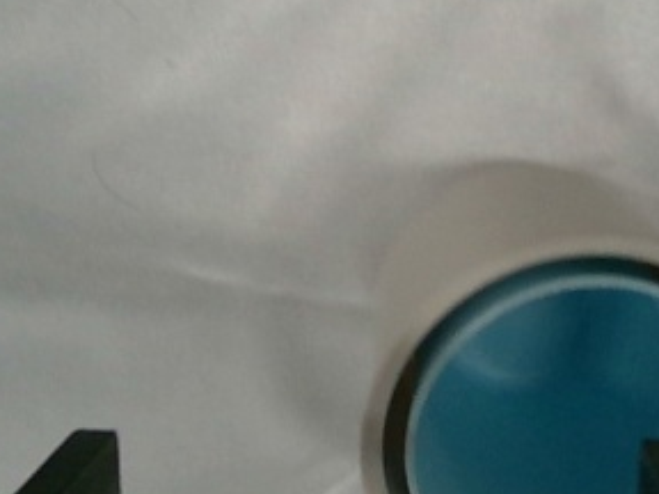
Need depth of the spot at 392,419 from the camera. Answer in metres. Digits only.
0.192
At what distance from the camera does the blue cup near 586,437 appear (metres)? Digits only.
0.237
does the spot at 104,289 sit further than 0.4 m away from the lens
no
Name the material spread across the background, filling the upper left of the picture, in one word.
Cloth
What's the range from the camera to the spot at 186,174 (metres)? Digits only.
0.259
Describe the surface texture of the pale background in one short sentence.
It is a smooth, whitish surface with soft wrinkles and creases.
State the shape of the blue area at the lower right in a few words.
Round, partly cut off
